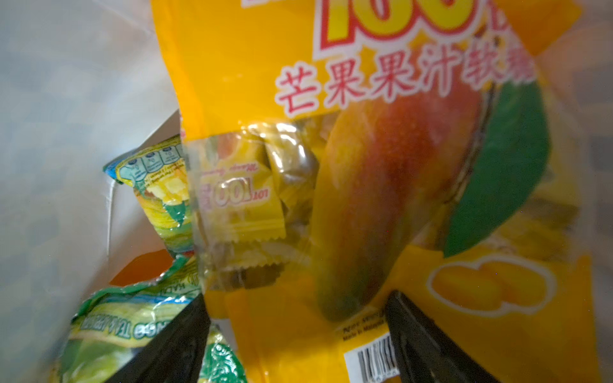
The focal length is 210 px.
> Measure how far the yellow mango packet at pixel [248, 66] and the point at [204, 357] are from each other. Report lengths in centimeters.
11.1
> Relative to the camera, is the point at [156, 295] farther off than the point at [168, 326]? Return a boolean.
true
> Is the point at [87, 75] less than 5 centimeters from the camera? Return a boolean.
false
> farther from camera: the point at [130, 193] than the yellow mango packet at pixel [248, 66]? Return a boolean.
true
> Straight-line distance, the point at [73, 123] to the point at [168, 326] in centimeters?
8.5
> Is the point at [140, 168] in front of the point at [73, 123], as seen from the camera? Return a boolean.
false
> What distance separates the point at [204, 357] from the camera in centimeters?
9.4
